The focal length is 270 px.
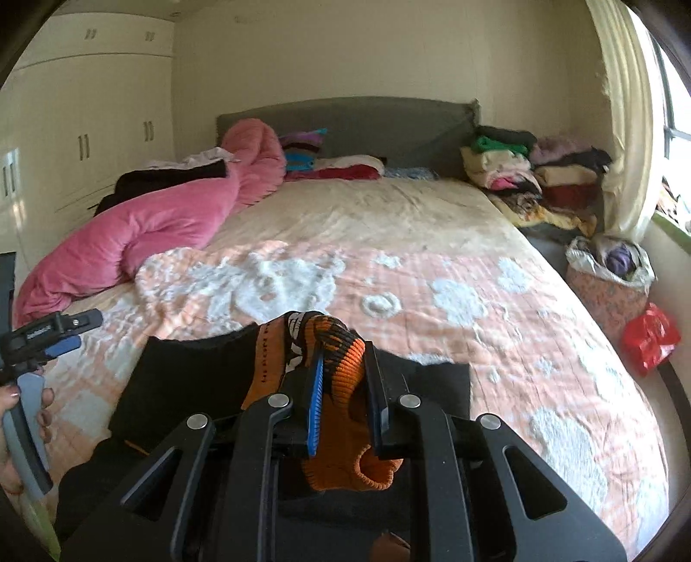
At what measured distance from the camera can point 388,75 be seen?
1.578m

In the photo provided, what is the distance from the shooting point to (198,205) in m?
0.655

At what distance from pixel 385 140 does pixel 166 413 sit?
1922mm

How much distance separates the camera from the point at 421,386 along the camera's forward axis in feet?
0.842

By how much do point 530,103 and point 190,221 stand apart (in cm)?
249.9

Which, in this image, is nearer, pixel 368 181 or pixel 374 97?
pixel 368 181

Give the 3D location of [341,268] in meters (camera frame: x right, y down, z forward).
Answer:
(-0.003, -0.030, 0.520)

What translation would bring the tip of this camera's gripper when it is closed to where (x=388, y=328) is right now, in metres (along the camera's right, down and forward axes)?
(0.061, 0.026, 0.236)

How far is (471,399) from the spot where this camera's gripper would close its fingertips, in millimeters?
203

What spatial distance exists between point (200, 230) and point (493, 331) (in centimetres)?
71.8

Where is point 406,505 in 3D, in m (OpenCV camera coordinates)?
(0.050, 0.176, 0.152)

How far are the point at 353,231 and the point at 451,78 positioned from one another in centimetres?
183.0

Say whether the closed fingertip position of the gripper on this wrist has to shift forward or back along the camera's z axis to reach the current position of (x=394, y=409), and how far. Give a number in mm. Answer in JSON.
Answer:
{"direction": "back", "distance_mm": 52}

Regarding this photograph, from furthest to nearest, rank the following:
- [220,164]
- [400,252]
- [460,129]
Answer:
1. [460,129]
2. [220,164]
3. [400,252]

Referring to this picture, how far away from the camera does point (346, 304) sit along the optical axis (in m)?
0.420

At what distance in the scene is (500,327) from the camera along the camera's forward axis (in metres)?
0.348

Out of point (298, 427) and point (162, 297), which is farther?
point (162, 297)

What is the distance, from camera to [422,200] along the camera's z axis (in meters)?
1.039

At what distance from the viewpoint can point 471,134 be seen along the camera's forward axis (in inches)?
59.89

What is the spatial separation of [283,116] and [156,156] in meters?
1.459

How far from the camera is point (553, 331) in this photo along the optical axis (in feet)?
1.057

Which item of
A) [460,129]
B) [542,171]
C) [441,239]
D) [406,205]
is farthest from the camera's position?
[460,129]

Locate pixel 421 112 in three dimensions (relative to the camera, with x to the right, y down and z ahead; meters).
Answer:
(0.562, -1.239, 1.564)

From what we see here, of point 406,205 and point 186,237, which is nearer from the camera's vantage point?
point 186,237

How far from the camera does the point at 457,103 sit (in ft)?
5.023

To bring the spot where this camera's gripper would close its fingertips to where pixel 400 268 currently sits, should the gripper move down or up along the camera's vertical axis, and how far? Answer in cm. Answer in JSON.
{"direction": "up", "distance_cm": 6.9}

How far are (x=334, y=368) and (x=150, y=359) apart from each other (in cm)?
29.9
